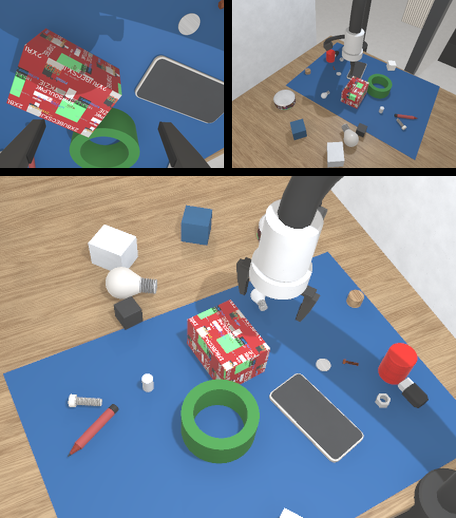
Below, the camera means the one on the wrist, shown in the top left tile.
Prompt: What distance is the phone located at [186, 90] from the camera at? [meters] Leave out the unit.
Response: 0.25

Prompt: What distance is the coin located at [189, 24] from the camera at? [meters] Leave out the unit.
Response: 0.20

Prompt: What distance is the roll of tape located at [108, 153] from the camera at? [meters] Leave out the unit.
Response: 0.32

Prompt: What distance is the box located at [64, 84] from the camera at? [meters] Leave out the unit.
Response: 0.18

Prompt: Whether the coin located at [189, 24] is to the gripper's right. Answer yes or no.
Response: Yes.

Prompt: Left/right offset of the roll of tape located at [108, 153] with respect to the end effector? [meters]
Response: 0.01 to the right

Prompt: how much do we shift the wrist sideways to center the fingers on the box located at [64, 84]
[meters]
Response: 0.04 to the left

Prompt: The gripper must shift which way to line up with the phone located at [186, 90], left or right?
Response: right

